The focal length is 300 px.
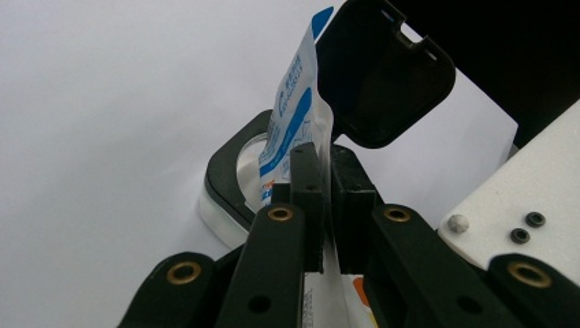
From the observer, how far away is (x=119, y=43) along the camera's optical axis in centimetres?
26.4

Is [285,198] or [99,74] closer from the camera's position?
[285,198]

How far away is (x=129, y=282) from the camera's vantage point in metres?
0.198

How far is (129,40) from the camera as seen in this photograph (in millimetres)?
269

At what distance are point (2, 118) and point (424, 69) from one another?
0.917 ft

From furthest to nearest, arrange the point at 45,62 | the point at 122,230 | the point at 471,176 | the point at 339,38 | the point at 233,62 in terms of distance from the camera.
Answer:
the point at 471,176, the point at 233,62, the point at 45,62, the point at 122,230, the point at 339,38

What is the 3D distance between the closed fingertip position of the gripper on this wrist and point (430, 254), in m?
0.057

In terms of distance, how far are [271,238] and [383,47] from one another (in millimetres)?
130

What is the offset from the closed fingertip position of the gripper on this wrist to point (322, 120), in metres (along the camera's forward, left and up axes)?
(0.001, -0.002, 0.018)

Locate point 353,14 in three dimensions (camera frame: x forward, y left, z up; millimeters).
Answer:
(154, -33, 78)

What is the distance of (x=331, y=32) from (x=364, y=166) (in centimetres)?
17.1

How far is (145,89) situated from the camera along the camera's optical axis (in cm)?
25.6

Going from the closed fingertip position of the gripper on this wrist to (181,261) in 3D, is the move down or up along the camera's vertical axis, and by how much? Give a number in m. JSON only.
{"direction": "down", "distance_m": 0.019}

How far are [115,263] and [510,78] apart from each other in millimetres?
764

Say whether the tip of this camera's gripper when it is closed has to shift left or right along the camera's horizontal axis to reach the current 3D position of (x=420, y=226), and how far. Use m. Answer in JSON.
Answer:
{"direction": "right", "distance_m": 0.021}

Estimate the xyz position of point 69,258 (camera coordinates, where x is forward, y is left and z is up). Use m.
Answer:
(0.191, 0.143, -0.062)

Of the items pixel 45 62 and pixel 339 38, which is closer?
pixel 339 38

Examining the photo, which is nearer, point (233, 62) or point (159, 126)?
point (159, 126)

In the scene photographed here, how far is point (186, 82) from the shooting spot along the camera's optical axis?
0.272 m

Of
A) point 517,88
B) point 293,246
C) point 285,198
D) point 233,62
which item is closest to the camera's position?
point 293,246

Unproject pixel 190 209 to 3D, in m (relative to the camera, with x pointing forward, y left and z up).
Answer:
(0.230, 0.077, -0.035)

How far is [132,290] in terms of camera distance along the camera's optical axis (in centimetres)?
19.6

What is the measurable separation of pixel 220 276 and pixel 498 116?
1.612ft

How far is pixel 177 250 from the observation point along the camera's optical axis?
215 mm

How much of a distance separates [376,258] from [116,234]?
0.195m

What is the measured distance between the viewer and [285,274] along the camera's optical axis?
0.056 metres

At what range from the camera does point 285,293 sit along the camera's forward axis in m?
0.052
